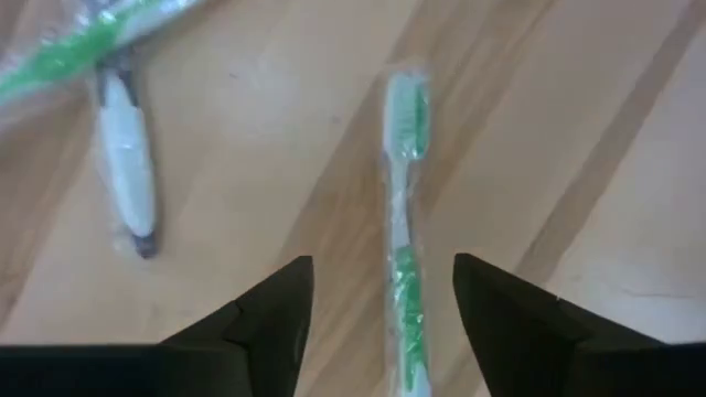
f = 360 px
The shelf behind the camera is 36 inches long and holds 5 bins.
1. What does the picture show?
A dark two-fingered gripper is above a wooden surface with a green and white toothbrush in clear plastic between its fingers and other wrapped items at the upper left.
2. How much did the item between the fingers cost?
Can't tell from the photo.
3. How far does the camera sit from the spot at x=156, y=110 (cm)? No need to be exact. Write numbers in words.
fourteen centimetres
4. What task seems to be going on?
The gripper seems to be moving in to pick up a wrapped toothbrush.
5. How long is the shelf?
36 inches
